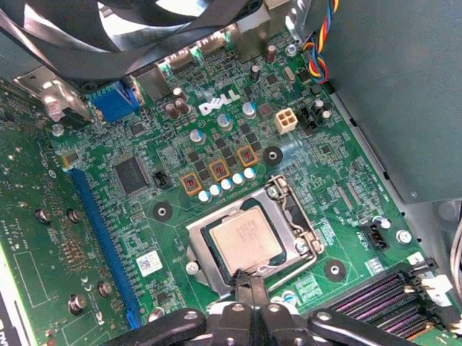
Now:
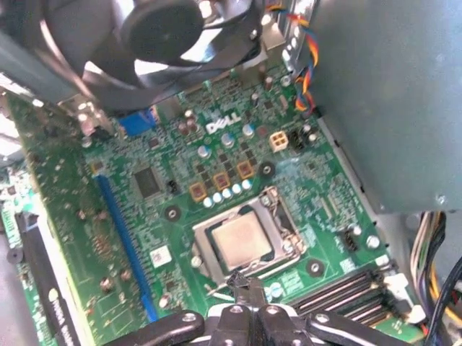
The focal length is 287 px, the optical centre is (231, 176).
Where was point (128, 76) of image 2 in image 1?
[94, 33]
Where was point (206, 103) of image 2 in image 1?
[197, 80]
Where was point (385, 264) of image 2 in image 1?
[420, 263]
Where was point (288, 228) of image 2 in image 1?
[301, 223]
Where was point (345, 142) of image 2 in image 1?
[364, 120]
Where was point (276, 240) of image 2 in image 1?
[288, 238]
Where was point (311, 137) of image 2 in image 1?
[325, 114]
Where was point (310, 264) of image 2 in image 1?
[328, 266]
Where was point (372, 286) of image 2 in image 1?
[406, 290]
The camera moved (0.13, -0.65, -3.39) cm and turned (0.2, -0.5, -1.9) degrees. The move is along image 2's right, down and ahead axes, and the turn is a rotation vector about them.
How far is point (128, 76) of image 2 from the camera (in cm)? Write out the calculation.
Match in image 1: (94, 33)
Lens distortion: small
Corrected for the turn = (94, 33) rotated by (-0.2, 0.5, 1.9) degrees = (102, 30)
Disparity in y = 30 - 76 = -46 px
Pixels from centre = 30 - 176 = -146 px
Depth = (focal length * move down - pixels from centre * move ahead) / disparity = (287 * (-0.65) - (-146) * (-3.39)) / (-46) = (-186.55 - 494.94) / (-46) = -681.49 / (-46) = 14.8 cm
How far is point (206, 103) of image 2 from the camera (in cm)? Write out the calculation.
Match in image 1: (197, 80)
Lens distortion: small
Corrected for the turn = (197, 80) rotated by (-0.2, 0.5, 1.9) degrees = (203, 80)
Disparity in y = 80 - 103 = -23 px
Pixels from centre = 80 - 176 = -96 px
Depth = (focal length * move down - pixels from centre * move ahead) / disparity = (287 * (-0.65) - (-96) * (-3.39)) / (-23) = (-186.55 - 325.44) / (-23) = -511.99 / (-23) = 22.3 cm
